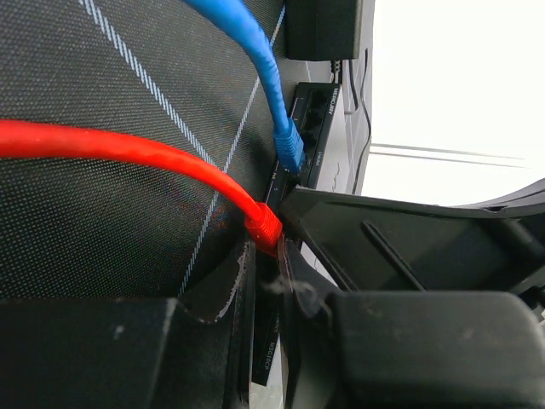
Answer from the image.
- I'd like the distance from the camera to the spot at <376, 164>.
- Its depth is about 78.2 cm.
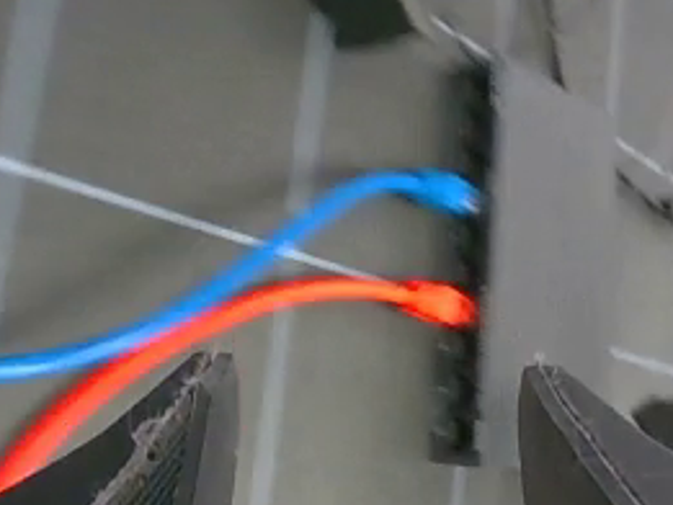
- I'd like the distance from the camera to the spot at <565, 271>.
- Its depth is about 42.0 cm.
